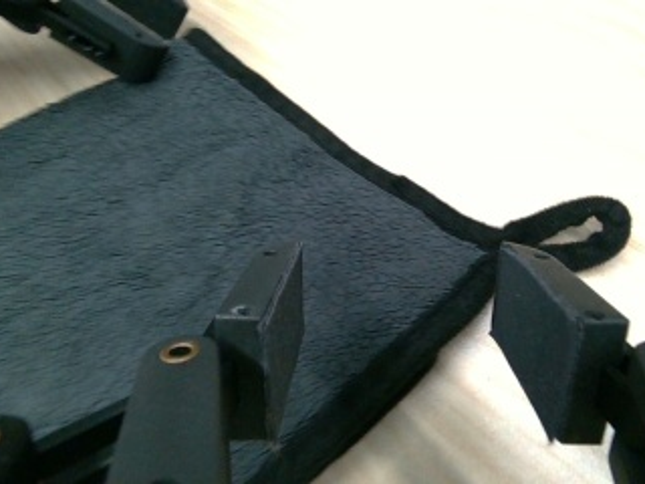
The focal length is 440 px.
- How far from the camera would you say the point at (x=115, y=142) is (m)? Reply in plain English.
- The camera is 0.185 metres from the point at (x=115, y=142).
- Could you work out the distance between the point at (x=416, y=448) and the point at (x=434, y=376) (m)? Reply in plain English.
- They're about 0.019 metres apart.
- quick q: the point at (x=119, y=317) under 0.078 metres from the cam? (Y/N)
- N
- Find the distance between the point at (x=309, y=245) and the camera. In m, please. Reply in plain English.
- 0.139 metres from the camera.
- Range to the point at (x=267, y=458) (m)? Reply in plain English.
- 0.097 metres from the camera.
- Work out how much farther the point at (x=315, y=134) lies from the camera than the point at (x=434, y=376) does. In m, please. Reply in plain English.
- 0.059 metres, approximately.
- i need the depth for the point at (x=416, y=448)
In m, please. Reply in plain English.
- Roughly 0.114 metres.
